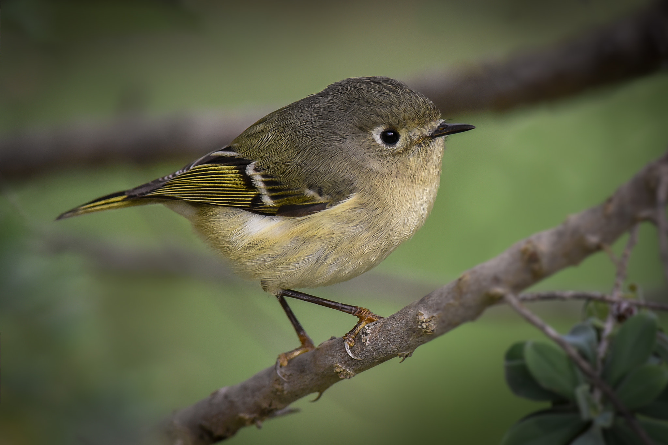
the depth at the ruby-crowned kinglet @ (312, 190) (centimetres)? -> Maybe 19.4 centimeters.
Determine the distance from the spot at (26, 302) to the ruby-crowned kinglet @ (312, 190). Report lengths in centimetres. -> Approximately 6.4 centimeters.
So how far away from us is the spot at (405, 154) in this picture (centimetres)? -> Around 19.1 centimeters.
is the camera less than 8 centimeters away from the spot at (26, 302)
Reply YES or NO. -> NO.
The spot at (146, 20) closer than the spot at (67, 334)? Reply YES or NO. -> NO.
Please give distance of the spot at (146, 20) from the spot at (67, 334). Report lengths in centimetres. -> 9.5 centimeters or so.
